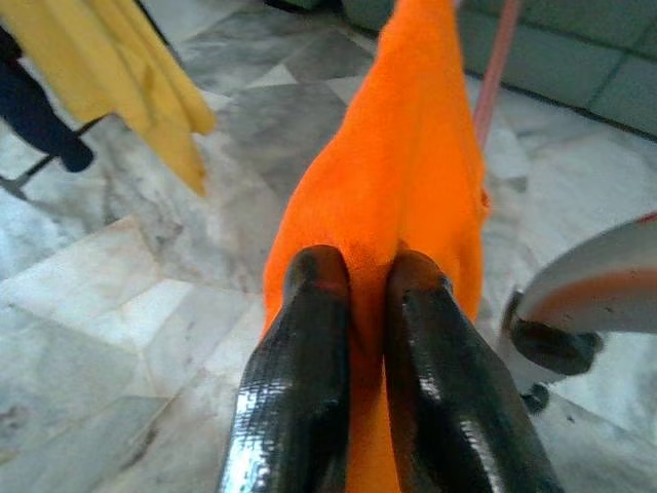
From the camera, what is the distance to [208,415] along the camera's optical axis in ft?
2.488

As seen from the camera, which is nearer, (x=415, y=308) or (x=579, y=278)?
(x=415, y=308)

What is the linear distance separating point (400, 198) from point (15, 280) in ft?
3.585

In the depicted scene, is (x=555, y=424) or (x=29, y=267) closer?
(x=555, y=424)

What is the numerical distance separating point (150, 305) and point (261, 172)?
40.1cm

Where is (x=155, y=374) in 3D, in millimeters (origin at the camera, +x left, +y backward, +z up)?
(343, -800, -254)

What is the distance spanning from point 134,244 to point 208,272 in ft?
0.642

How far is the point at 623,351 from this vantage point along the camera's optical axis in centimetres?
77.4

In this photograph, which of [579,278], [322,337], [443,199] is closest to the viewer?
[322,337]

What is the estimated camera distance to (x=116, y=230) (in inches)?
37.69

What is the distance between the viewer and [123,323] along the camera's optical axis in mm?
852

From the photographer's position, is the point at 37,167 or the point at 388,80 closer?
the point at 388,80

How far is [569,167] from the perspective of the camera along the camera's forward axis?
0.995 m

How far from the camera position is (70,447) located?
2.449ft

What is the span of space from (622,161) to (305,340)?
1.193 m

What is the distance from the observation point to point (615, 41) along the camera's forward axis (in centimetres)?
87.0

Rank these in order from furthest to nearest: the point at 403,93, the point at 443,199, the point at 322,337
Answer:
the point at 443,199 → the point at 403,93 → the point at 322,337

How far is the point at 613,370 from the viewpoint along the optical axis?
0.760 m

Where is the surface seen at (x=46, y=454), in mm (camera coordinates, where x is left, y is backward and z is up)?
(517, -744, -381)

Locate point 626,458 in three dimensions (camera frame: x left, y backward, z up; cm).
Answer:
(-49.5, -69.0, -36.1)

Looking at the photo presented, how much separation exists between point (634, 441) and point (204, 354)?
787 millimetres

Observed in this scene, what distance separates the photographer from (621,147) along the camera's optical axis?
1.017 m

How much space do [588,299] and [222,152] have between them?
0.919m
